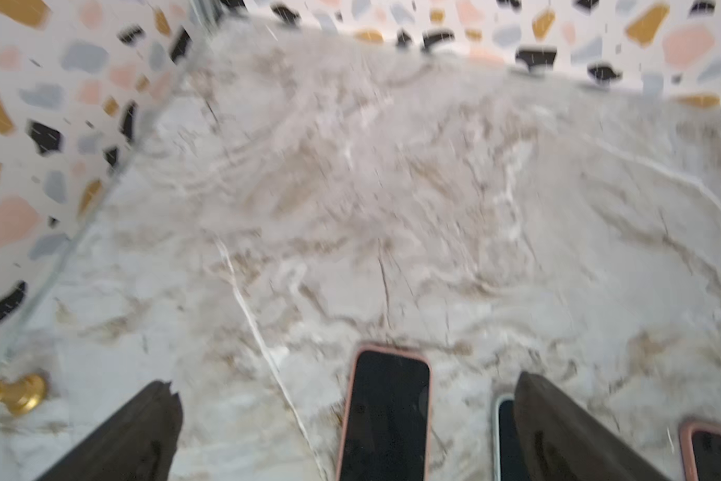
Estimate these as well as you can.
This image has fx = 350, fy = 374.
To grab the pink-cased phone near (364, 348), do I steer left or right?
Right.

From where this photo was taken, how far away is the pink-cased phone near (364, 348)?
33.3 cm.

